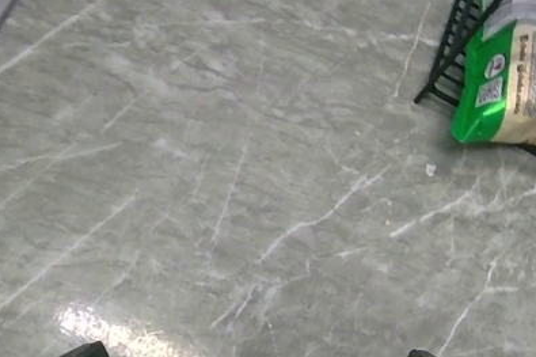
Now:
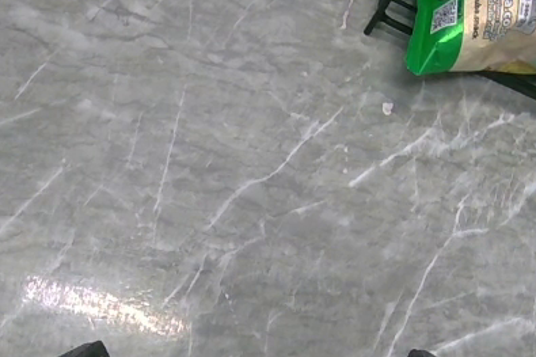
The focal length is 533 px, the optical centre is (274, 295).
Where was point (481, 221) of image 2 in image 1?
[511, 281]
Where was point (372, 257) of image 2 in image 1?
[407, 303]
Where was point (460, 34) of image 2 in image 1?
[503, 109]
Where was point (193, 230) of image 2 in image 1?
[244, 262]
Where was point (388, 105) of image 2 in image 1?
[431, 167]
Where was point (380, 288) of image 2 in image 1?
[412, 333]
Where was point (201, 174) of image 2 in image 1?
[256, 213]
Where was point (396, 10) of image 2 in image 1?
[445, 84]
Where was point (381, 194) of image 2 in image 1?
[419, 247]
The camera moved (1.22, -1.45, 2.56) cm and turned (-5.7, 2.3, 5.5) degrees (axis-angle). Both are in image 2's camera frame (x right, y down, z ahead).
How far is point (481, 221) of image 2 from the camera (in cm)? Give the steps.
In image 1: (511, 281)
Lens distortion: small
Without the rotation = (511, 281) rotated by (5.7, -2.3, -5.5) degrees = (483, 207)
Shift in y = 207 - 221 = -14 px
Pixels from centre = 207 - 295 = -88 px
Depth = (focal length * move down - pixels from centre * move ahead) / shift = (533 * (-1.45) - (-88) * 2.56) / (-14) = (-772.85 - (-225.28)) / (-14) = -547.57 / (-14) = 39.1 cm
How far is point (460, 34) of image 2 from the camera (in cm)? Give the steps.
In image 1: (503, 109)
Lens distortion: small
Without the rotation = (503, 109) rotated by (5.7, -2.3, -5.5) degrees = (465, 30)
Shift in x = 465 - 460 = 5 px, too small to triangulate
Depth ≈ 32.5 cm
